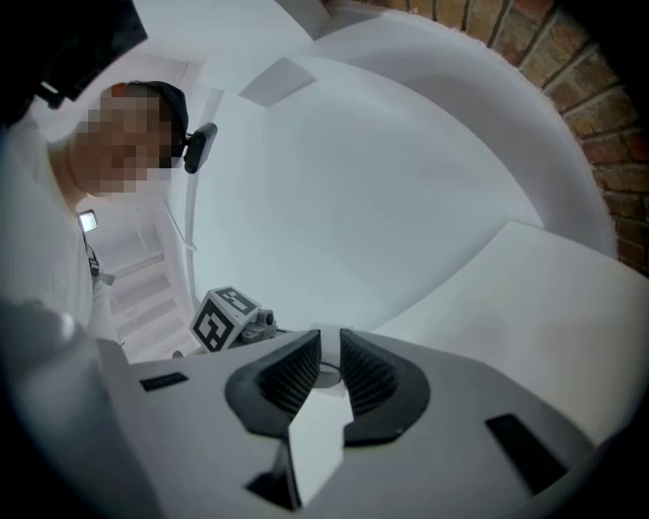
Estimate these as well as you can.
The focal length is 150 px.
estimated 3D distance, point <406, 353> to point <406, 166>: 44.9 centimetres
estimated 3D distance, point <345, 273> to point <325, 193>: 29.5 centimetres
estimated 3D distance, point <382, 278> to point <270, 175>: 58.9 centimetres
distance camera to point <325, 193>: 49.1 centimetres
point <406, 166> or point <382, 278> farther away: point <382, 278>
point <345, 273> depth from viewpoint: 56.3 centimetres
lens-to-point <406, 353> distance: 6.7 centimetres
